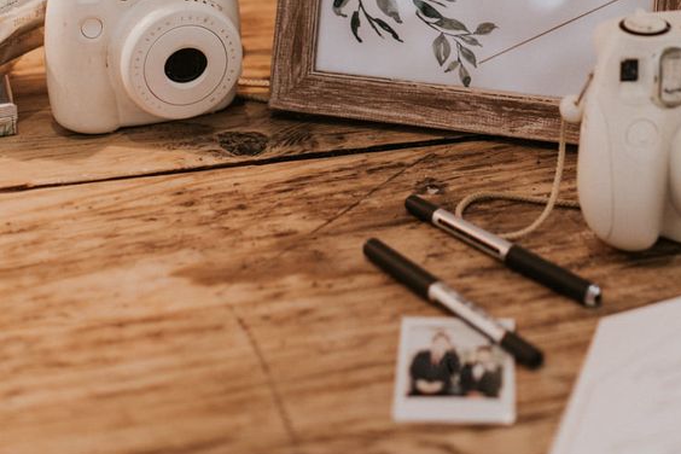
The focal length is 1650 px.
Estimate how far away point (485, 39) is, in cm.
94.2
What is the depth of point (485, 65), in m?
0.94
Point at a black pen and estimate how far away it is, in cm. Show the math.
Location: (507, 252)
Opposite edges: (406, 199), (599, 301)
Size in the image = sqrt((599 - 406)**2 + (301 - 199)**2) = 218 px
Actual size ~ 10.9 cm
Depth = focal length * actual size / size in the image = 1650 * 10.9 / 218 = 82.5 cm
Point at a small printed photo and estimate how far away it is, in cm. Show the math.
Location: (452, 374)
Opposite edges: (397, 355), (514, 397)
Size in the image = sqrt((514 - 397)**2 + (397 - 355)**2) = 124 px
Actual size ~ 5.7 cm
Depth = focal length * actual size / size in the image = 1650 * 5.7 / 124 = 75.8 cm
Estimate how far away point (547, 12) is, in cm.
93.7
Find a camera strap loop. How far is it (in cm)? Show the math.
Location: (529, 198)
Opposite edges: (458, 216), (563, 176)
Size in the image = sqrt((563 - 458)**2 + (216 - 176)**2) = 112 px
Actual size ~ 5.9 cm
Depth = focal length * actual size / size in the image = 1650 * 5.9 / 112 = 86.9 cm
